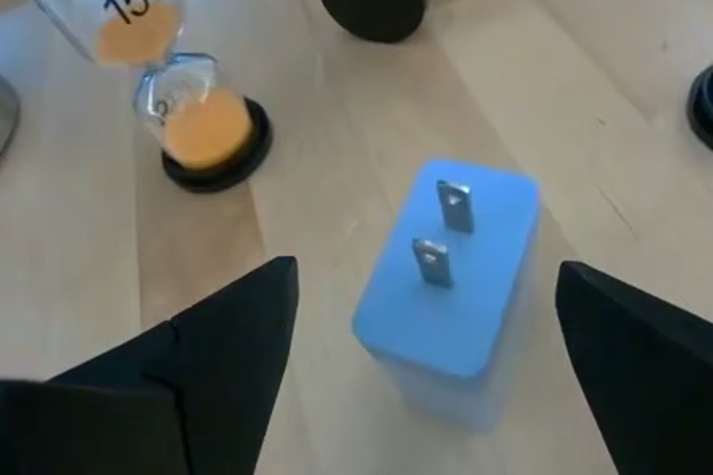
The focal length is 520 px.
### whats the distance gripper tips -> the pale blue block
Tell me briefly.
About 15 millimeters.

